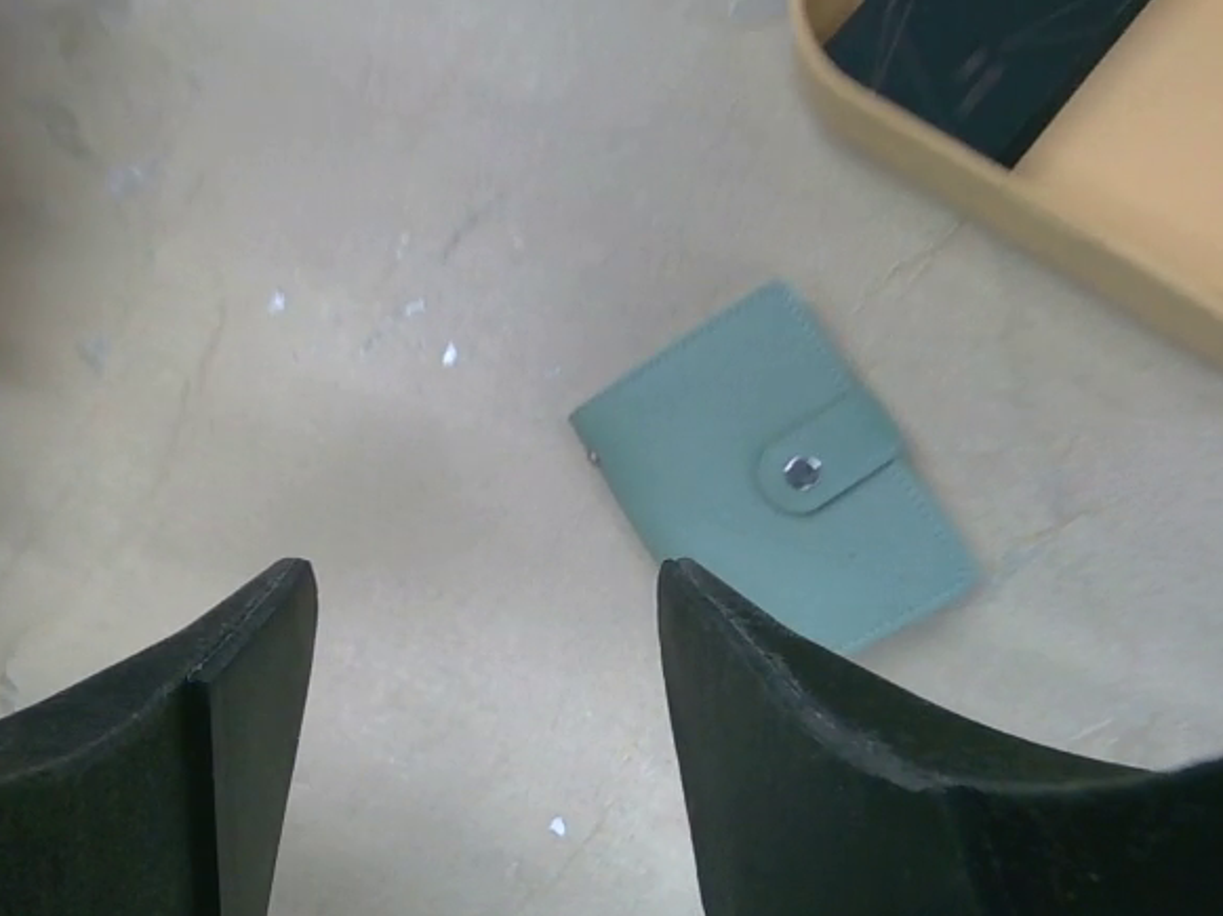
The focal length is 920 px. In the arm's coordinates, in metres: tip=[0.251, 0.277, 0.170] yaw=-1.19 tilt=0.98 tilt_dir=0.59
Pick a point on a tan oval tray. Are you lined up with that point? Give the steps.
Tan oval tray: at (1188, 190)
Spot straight below the gripper: (632, 556)
Gap right in the image ≈ 0.157 m
Gap up in the image ≈ 0.103 m
Image right, in the arm's axes = (cos(yaw), sin(yaw)) = (cos(-1.19), sin(-1.19)) = (0.372, -0.928)
Image up, in the arm's axes = (-sin(yaw), cos(yaw)) = (0.928, 0.372)
Move = gap right × image right + gap up × image up = 0.157 × (0.372, -0.928) + 0.103 × (0.928, 0.372) = (0.154, -0.107) m
New position = tip + move = (0.251, 0.277) + (0.154, -0.107) = (0.405, 0.170) m
Length of the move = √(0.154² + (-0.107)²) = 0.188 m
Lined up (within 0.02 m)? 0.188 ≥ 0.02, so no
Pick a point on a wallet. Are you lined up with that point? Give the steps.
Wallet: at (748, 447)
Spot straight below the gripper: (632, 556)
Gap right in the image ≈ 0.038 m
Gap up in the image ≈ 0.033 m
Image right, in the arm's axes = (cos(yaw), sin(yaw)) = (cos(-1.19), sin(-1.19)) = (0.372, -0.928)
Image up, in the arm's axes = (-sin(yaw), cos(yaw)) = (0.928, 0.372)
Move = gap right × image right + gap up × image up = 0.038 × (0.372, -0.928) + 0.033 × (0.928, 0.372) = (0.045, -0.023) m
New position = tip + move = (0.251, 0.277) + (0.045, -0.023) = (0.296, 0.254) m
Length of the move = √(0.045² + (-0.023)²) = 0.051 m
Lined up (within 0.02 m)? 0.051 ≥ 0.02, so no
